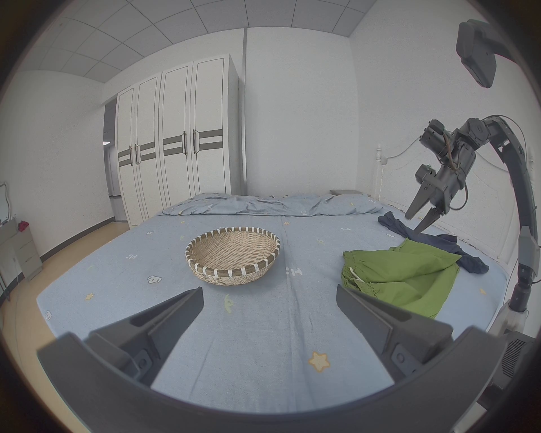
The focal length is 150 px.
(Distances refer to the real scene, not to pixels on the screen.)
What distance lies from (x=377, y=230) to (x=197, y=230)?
908mm

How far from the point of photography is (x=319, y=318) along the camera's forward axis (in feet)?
0.85

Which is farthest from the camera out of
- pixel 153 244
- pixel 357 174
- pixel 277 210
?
pixel 357 174

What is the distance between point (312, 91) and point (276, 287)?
217.4cm

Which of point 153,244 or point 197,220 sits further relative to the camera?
point 197,220

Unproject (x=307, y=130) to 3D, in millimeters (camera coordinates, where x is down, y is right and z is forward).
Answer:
(-1100, 469, 1665)

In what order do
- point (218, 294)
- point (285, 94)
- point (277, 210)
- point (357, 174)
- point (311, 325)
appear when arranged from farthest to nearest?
1. point (357, 174)
2. point (285, 94)
3. point (277, 210)
4. point (218, 294)
5. point (311, 325)

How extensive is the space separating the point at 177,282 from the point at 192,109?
1541mm

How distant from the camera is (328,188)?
6.212ft

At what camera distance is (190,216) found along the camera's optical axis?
899 millimetres

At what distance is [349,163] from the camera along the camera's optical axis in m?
1.79

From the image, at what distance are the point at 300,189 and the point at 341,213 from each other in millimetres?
1064

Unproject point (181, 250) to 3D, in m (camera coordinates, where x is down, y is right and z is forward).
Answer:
(0.129, -0.338, 0.501)

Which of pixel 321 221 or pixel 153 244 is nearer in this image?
pixel 153 244

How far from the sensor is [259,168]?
1.83m

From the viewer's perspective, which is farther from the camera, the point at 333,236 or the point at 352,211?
the point at 352,211

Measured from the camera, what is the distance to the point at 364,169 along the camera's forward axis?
1.63 metres

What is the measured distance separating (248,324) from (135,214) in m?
2.09

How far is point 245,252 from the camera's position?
490 millimetres

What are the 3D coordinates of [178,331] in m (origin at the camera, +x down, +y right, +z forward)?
(0.061, -0.049, 0.057)

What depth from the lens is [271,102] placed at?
1551mm

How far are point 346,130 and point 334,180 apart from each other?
0.70m

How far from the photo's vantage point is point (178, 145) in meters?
1.24
